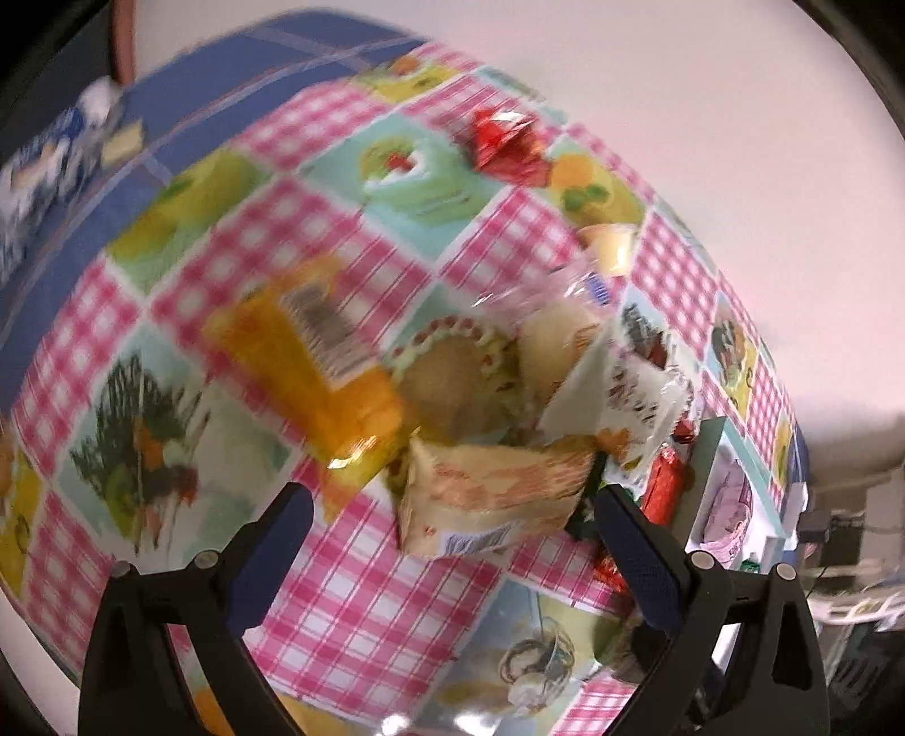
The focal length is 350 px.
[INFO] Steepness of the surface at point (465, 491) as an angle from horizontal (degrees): 33
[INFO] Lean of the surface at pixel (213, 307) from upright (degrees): 90
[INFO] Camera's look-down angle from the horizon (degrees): 65
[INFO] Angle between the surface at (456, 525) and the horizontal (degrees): 40
